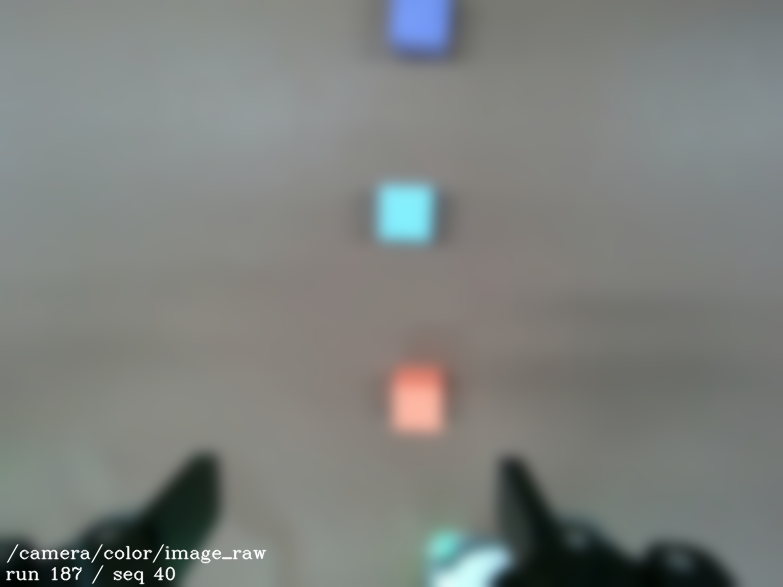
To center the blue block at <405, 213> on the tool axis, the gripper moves 27 mm right and 109 mm up.
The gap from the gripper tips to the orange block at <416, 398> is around 447 mm.
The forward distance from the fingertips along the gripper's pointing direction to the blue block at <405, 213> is 392 mm.
